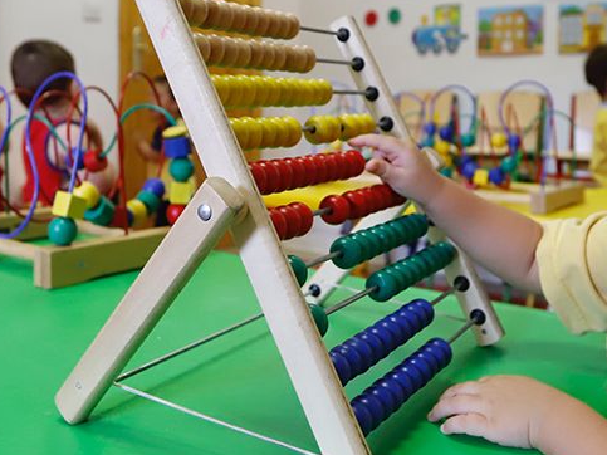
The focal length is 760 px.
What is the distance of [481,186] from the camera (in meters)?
2.12

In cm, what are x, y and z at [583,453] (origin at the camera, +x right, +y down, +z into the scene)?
(19, 15, 56)

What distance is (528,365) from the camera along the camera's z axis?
0.78 meters

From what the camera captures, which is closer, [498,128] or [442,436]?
[442,436]

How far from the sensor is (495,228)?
0.83 metres

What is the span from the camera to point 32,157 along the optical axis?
1272 millimetres

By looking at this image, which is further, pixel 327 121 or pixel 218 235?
pixel 327 121

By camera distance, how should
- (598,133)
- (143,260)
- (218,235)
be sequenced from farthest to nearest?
(598,133) > (143,260) > (218,235)

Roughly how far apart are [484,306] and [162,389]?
1.10ft

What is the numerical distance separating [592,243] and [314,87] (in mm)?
325

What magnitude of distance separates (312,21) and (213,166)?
399cm

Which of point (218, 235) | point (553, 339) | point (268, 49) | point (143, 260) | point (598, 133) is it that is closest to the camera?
point (218, 235)

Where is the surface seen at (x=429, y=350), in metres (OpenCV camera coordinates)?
(0.11, 0.11, 0.70)

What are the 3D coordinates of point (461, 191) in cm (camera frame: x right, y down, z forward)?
(17, -4, 83)

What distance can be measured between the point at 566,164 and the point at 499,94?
0.56 metres

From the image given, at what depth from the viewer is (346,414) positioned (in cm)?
54

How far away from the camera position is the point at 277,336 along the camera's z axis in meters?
0.55

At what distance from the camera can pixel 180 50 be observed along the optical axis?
1.83ft

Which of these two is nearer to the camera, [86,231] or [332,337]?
[332,337]

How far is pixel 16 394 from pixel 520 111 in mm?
3209

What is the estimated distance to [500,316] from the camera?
37.0 inches

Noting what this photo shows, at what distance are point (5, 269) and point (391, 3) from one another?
10.5 ft

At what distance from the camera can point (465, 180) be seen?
2163mm
